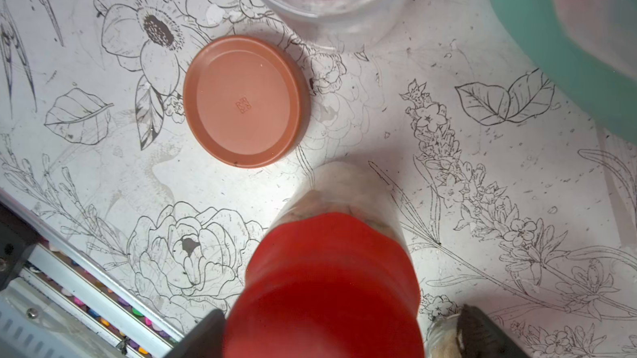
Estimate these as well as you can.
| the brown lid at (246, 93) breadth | 0.083 metres. |
